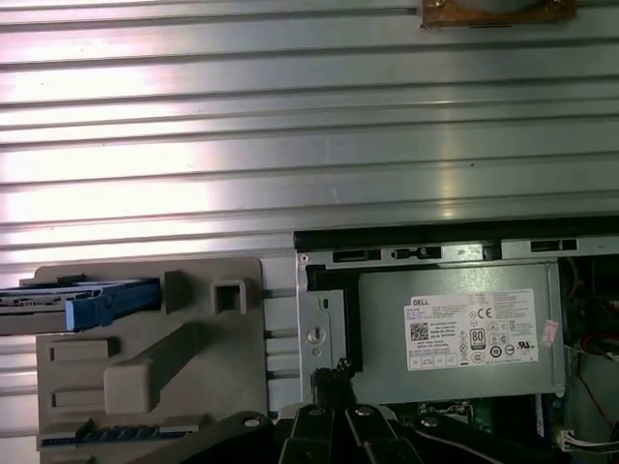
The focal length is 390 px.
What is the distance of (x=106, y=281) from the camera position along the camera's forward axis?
0.365 meters

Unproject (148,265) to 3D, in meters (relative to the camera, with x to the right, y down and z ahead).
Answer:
(-0.153, 0.027, 0.367)

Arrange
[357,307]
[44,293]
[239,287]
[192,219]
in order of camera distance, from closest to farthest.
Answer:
[357,307] < [44,293] < [239,287] < [192,219]

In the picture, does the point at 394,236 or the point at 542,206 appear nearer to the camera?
the point at 394,236

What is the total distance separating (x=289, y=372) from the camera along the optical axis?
373mm

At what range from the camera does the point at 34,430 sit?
365 mm

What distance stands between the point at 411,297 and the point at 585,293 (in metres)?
0.231

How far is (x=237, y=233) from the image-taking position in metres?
0.376

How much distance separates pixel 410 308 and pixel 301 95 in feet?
0.824

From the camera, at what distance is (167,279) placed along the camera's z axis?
33.5 centimetres

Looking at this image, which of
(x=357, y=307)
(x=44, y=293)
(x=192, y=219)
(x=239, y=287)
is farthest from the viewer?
(x=192, y=219)

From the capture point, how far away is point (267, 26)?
0.380 meters

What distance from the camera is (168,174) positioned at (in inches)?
14.80

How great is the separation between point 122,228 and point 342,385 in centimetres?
30.6

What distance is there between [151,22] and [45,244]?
0.797 feet

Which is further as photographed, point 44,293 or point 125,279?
point 125,279

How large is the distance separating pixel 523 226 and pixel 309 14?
0.300 m

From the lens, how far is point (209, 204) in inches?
14.80

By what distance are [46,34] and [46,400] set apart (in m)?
0.355

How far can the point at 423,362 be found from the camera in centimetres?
22.0

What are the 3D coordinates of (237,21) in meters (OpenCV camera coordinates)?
(-0.071, -0.215, 0.379)

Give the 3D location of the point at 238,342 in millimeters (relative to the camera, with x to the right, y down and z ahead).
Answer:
(-67, 101, 366)

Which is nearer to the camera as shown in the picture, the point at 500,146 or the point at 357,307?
the point at 357,307
